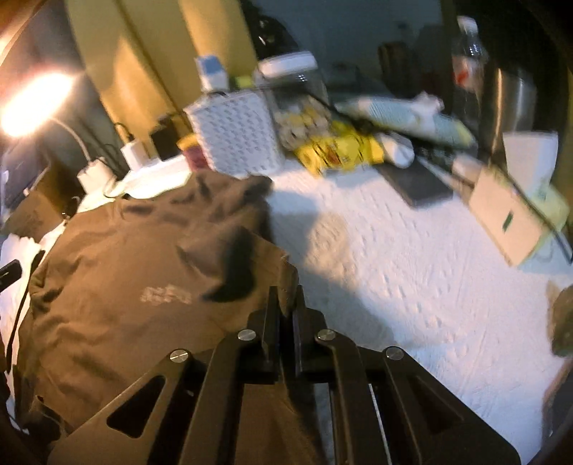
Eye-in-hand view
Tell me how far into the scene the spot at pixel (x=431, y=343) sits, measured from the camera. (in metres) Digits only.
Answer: 0.109
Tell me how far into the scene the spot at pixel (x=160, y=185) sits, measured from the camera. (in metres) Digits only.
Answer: 0.341
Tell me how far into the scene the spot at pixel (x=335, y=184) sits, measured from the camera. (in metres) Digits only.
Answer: 0.241
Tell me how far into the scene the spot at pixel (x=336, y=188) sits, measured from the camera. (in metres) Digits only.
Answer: 0.235
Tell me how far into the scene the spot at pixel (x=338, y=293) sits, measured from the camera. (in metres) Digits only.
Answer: 0.154
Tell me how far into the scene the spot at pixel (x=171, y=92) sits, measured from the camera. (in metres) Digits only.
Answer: 0.289
